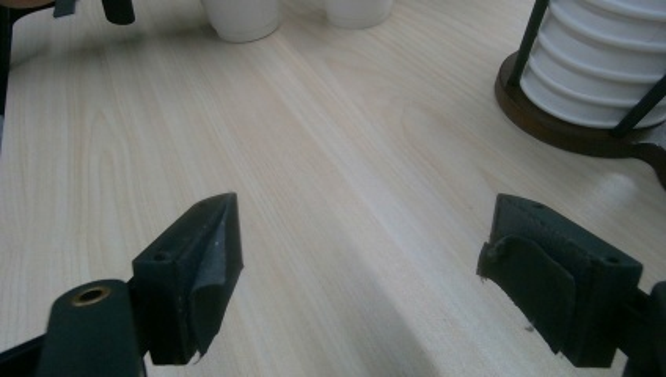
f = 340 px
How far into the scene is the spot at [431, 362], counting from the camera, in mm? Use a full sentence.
Seen from the camera, the spot at [431, 362] lies at a depth of 137 millimetres.
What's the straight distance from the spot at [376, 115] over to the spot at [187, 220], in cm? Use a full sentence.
The spot at [187, 220] lies at a distance from the spot at [376, 115] of about 17.2 centimetres.
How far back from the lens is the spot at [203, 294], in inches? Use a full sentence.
The distance between the lens and the spot at [203, 294] is 2.8 inches.
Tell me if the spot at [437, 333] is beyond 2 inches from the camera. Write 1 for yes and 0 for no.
1
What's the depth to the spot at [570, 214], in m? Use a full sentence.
The spot at [570, 214] appears at a camera distance of 0.173 metres.
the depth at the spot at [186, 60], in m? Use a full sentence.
The range from the camera to the spot at [186, 60] is 0.291 metres.
